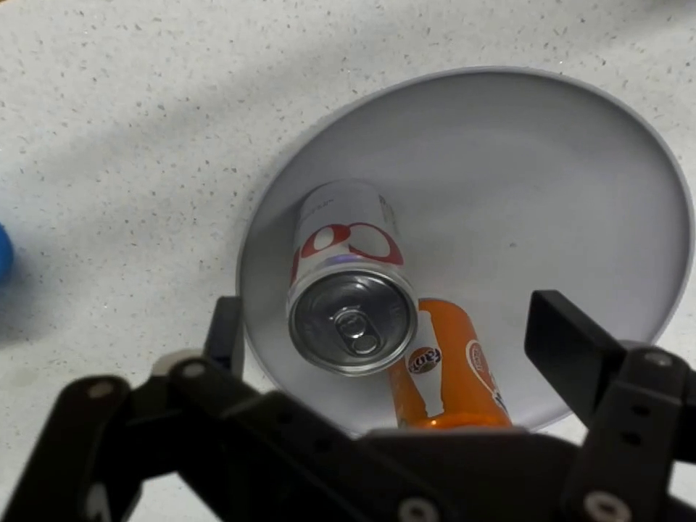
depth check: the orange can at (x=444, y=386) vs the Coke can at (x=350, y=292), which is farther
The orange can.

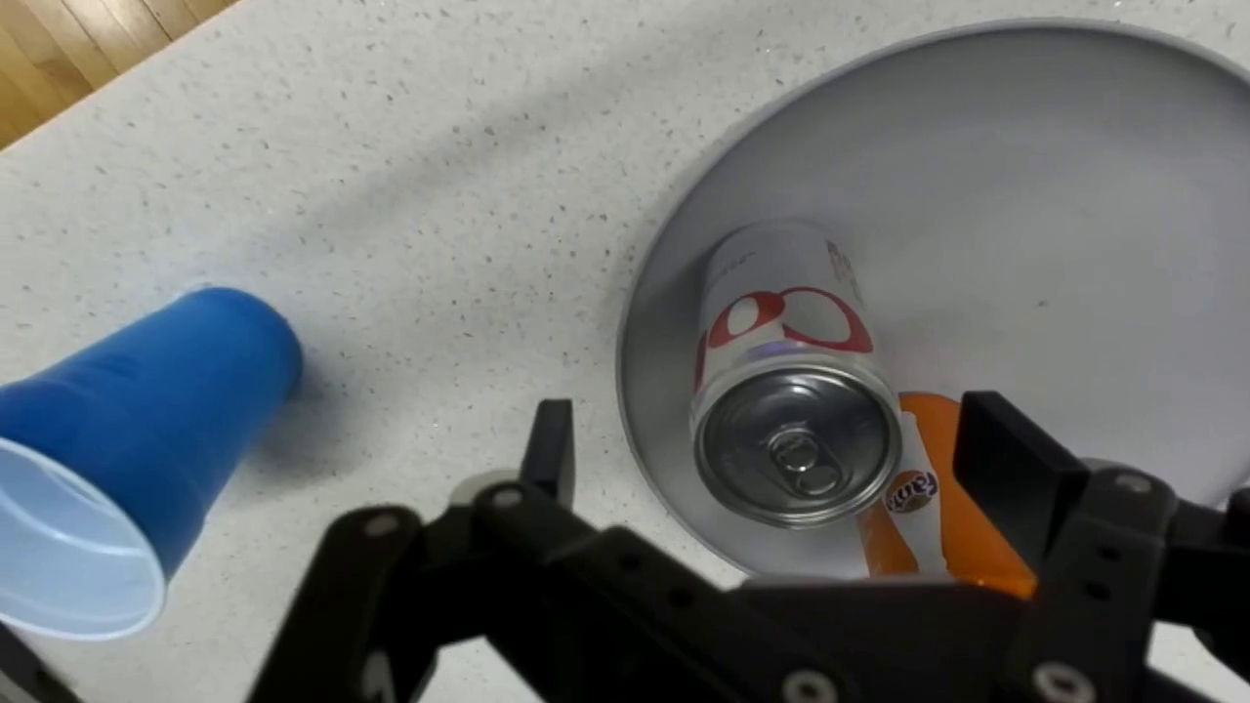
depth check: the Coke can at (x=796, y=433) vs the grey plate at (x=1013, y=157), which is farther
The grey plate.

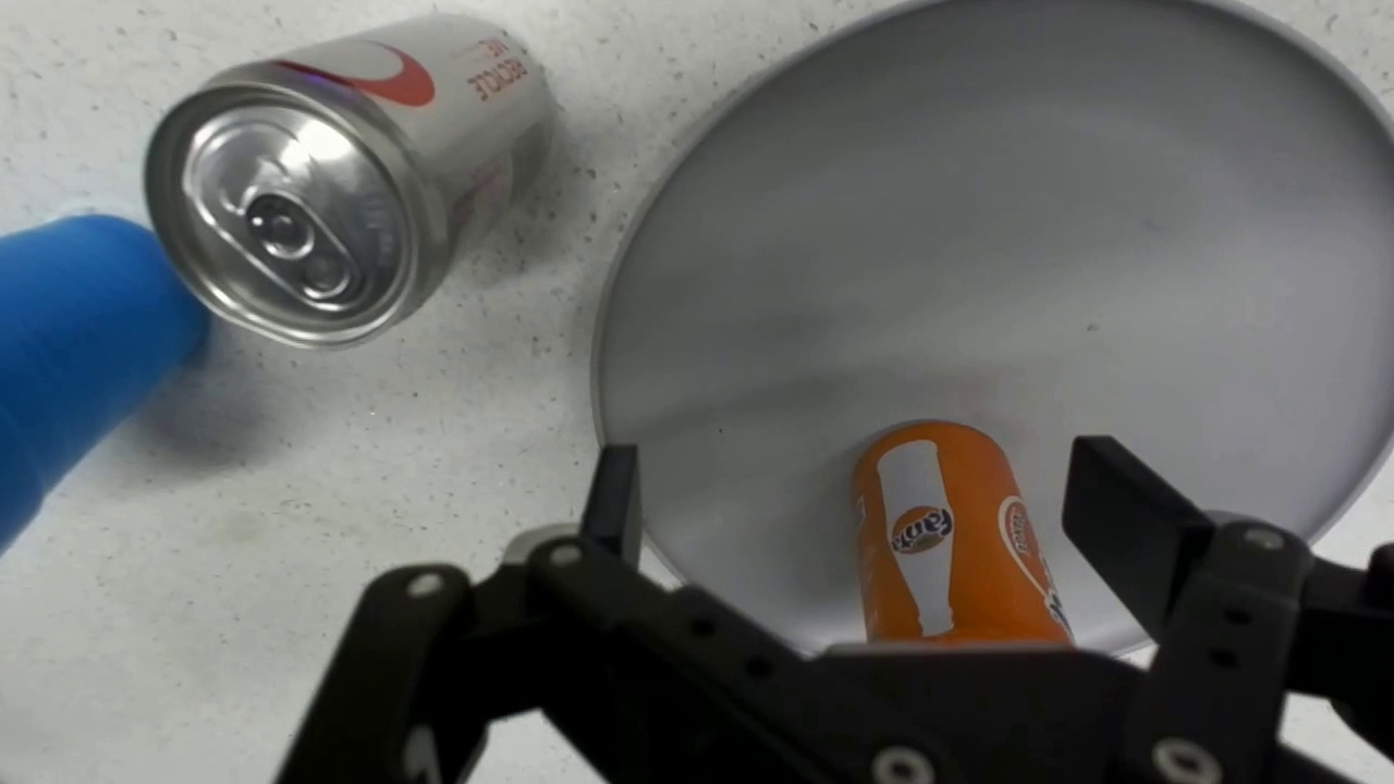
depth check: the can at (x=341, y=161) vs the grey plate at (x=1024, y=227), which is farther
The grey plate.

